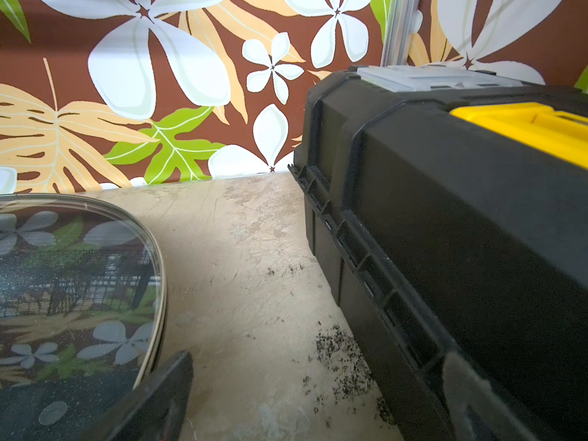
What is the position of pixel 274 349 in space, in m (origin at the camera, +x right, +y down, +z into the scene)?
(-0.015, 0.103, 0.218)

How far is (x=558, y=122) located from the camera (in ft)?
0.38

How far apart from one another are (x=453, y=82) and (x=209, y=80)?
1.182 ft

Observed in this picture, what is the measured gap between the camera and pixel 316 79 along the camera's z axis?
44.3cm

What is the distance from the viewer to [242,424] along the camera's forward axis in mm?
179

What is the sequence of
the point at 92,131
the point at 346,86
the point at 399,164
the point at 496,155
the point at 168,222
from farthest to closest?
1. the point at 92,131
2. the point at 168,222
3. the point at 346,86
4. the point at 399,164
5. the point at 496,155

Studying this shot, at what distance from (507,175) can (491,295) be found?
40mm

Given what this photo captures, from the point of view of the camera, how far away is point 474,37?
0.966ft

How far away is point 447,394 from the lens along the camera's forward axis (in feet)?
0.29

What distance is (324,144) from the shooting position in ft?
0.67

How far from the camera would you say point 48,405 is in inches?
7.28

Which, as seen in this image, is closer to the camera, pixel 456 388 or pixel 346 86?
pixel 456 388

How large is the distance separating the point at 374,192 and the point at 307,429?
15.8cm

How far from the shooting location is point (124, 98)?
403 mm

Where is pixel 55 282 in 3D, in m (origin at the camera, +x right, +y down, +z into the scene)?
(-0.203, 0.049, 0.234)

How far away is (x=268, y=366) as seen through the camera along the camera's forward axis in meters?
0.21

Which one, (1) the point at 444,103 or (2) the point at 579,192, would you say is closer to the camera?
(2) the point at 579,192

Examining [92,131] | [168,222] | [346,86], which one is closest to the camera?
[346,86]

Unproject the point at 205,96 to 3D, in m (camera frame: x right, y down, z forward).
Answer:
(-0.141, -0.188, 0.424)

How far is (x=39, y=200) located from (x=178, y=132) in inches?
9.80

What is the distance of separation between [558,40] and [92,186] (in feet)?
2.13

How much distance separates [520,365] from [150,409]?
115mm

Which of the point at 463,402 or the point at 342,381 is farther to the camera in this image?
the point at 342,381
